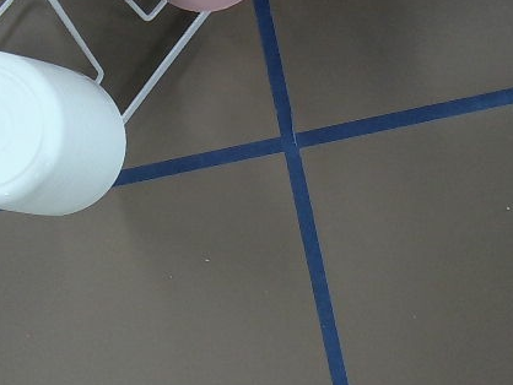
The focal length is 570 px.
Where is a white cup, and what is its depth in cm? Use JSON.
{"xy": [19, 134], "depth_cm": 20.4}
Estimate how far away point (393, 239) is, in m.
0.358
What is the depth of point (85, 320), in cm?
36.6
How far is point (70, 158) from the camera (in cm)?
21.9
